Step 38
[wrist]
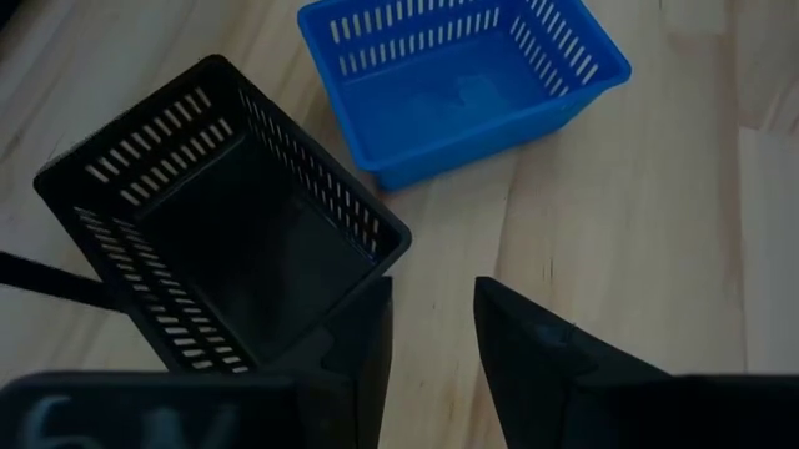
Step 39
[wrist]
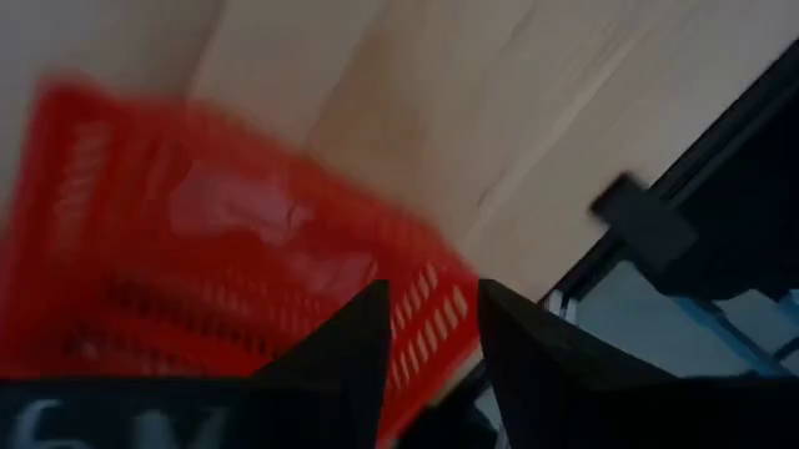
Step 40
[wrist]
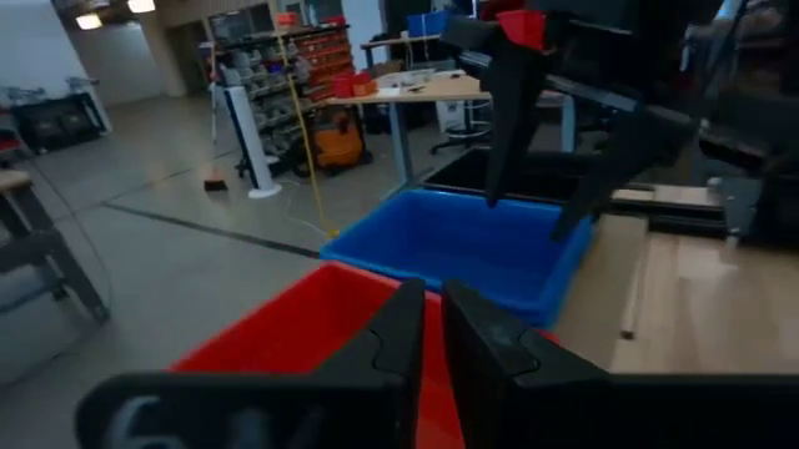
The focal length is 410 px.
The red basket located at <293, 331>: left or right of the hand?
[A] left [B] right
A
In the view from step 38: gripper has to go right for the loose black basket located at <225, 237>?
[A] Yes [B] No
B
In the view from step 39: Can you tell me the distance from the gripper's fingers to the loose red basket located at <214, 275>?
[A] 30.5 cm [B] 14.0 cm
B
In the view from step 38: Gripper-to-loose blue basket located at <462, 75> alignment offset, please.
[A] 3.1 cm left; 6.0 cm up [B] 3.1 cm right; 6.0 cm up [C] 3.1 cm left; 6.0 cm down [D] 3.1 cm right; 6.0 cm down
B
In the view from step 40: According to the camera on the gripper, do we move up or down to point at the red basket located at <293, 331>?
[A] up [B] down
B
